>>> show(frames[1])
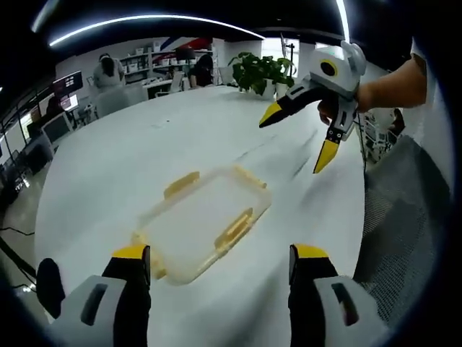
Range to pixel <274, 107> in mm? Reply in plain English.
Pixel <274, 107> lies at roughly 217 millimeters from the camera.
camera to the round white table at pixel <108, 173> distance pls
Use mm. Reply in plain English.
The estimated depth of the round white table at pixel <108, 173> from the camera is 257 millimeters.
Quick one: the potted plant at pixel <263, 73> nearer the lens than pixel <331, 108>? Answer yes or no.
No
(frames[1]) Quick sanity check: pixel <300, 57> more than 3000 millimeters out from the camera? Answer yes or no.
Yes
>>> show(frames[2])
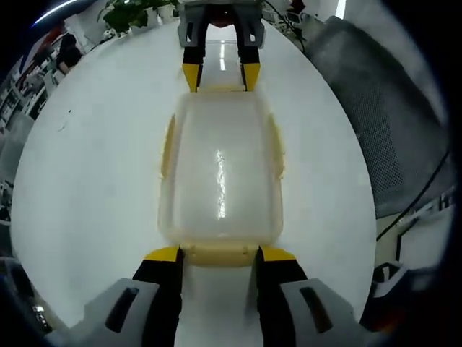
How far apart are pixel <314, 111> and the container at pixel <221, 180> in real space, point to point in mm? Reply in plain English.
The estimated distance from the container at pixel <221, 180> to pixel <314, 111> is 169 millimeters.
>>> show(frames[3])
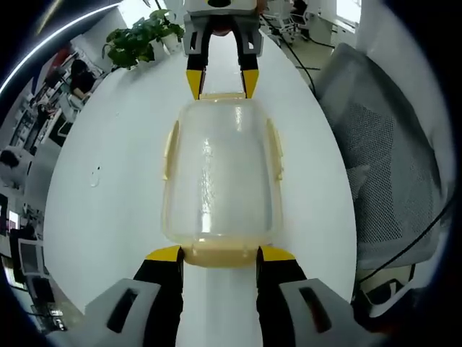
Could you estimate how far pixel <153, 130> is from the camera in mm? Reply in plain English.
Seen from the camera, pixel <153, 130> lies at a depth of 331 millimeters.
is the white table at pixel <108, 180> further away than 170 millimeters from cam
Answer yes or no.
Yes
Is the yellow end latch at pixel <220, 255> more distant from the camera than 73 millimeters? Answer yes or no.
Yes
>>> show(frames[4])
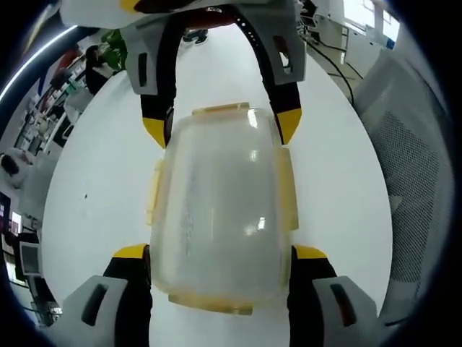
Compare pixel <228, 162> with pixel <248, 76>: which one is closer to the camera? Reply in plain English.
Depth-wise, of pixel <228, 162> and pixel <248, 76>, the nearer is pixel <228, 162>.
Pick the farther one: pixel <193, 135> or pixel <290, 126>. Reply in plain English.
Given pixel <193, 135> and pixel <290, 126>, the farther one from the lens is pixel <193, 135>.
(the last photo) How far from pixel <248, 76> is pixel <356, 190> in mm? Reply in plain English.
Taking depth into account, pixel <356, 190> and pixel <248, 76> are 303 millimeters apart.
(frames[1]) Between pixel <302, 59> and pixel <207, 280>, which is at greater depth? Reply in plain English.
Of pixel <302, 59> and pixel <207, 280>, the one farther from the camera is pixel <302, 59>.
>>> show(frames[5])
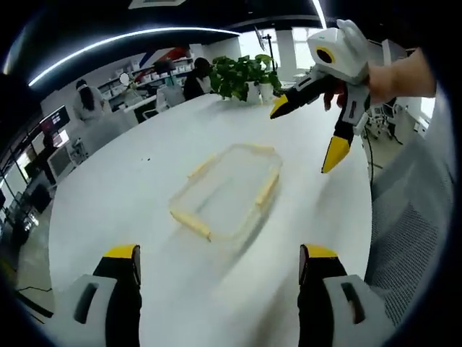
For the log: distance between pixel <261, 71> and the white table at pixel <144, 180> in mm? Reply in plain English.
The white table at pixel <144, 180> lies at a distance from pixel <261, 71> of about 713 millimeters.
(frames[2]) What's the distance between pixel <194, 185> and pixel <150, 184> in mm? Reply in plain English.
The actual distance between pixel <194, 185> and pixel <150, 184> is close to 48 millimeters.
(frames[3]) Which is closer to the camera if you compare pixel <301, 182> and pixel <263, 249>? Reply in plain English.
Comparing how far pixel <301, 182> and pixel <263, 249> are from the camera, the nearer is pixel <263, 249>.
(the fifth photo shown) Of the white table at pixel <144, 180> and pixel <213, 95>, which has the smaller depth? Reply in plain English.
Between the white table at pixel <144, 180> and pixel <213, 95>, the one closer to the camera is the white table at pixel <144, 180>.
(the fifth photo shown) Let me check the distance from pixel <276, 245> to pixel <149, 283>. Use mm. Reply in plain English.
The distance of pixel <276, 245> from pixel <149, 283> is about 199 millimeters.
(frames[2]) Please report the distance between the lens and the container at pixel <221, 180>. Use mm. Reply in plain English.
Measured from the camera, the container at pixel <221, 180> is 139 millimeters away.
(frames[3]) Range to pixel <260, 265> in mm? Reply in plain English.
The distance between the lens and pixel <260, 265> is 82 millimeters.
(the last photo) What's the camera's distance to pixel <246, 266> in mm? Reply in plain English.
Relative to the camera, pixel <246, 266> sits at a depth of 177 millimeters.
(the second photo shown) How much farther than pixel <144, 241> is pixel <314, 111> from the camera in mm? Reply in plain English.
Taking pixel <144, 241> as the reference, pixel <314, 111> is farther away by 57 millimeters.
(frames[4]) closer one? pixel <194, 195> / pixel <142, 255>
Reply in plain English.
When pixel <194, 195> and pixel <142, 255> are compared by distance to the camera, the closer is pixel <142, 255>.
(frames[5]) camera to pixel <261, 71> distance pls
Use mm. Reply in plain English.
The camera is separated from pixel <261, 71> by 628 millimeters.
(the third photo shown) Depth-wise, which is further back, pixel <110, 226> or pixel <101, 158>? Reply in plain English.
Given pixel <110, 226> and pixel <101, 158>, the farther one from the lens is pixel <101, 158>.
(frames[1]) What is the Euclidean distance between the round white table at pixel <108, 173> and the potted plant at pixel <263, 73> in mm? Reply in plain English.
The estimated distance from the potted plant at pixel <263, 73> to the round white table at pixel <108, 173> is 803 millimeters.
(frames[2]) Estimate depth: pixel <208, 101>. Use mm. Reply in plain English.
In camera coordinates, pixel <208, 101> has a depth of 180 millimeters.
